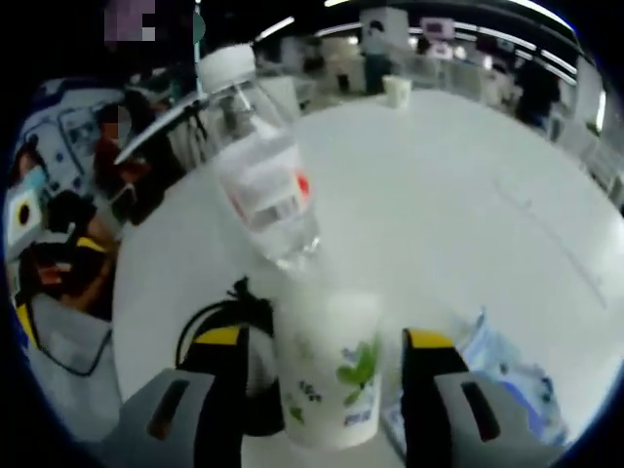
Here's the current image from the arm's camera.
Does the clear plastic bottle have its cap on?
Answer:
Yes, a white cap is on the bottle.
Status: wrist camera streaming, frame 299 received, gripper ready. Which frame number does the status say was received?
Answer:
Frame 299
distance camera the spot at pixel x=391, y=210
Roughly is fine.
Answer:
0.22 metres
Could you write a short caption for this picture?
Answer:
A gripper reaches around a leaf-patterned cup beside a clear bottle on a white table.
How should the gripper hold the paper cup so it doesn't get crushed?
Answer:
Gently, with light even pressure
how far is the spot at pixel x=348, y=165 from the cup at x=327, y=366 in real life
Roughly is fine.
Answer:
0.26 metres
